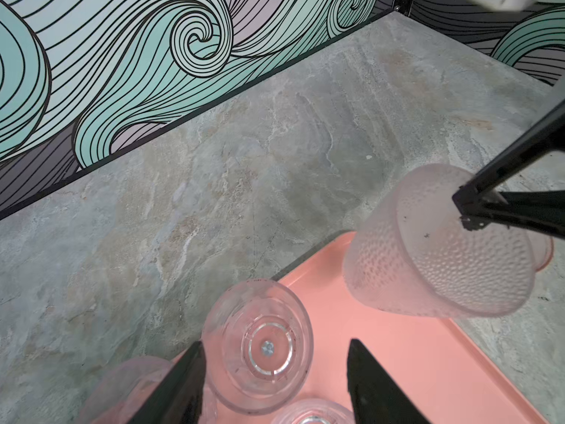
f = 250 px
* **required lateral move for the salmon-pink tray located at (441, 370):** Right.
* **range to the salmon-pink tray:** 238 mm.
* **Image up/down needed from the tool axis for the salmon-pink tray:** Down.
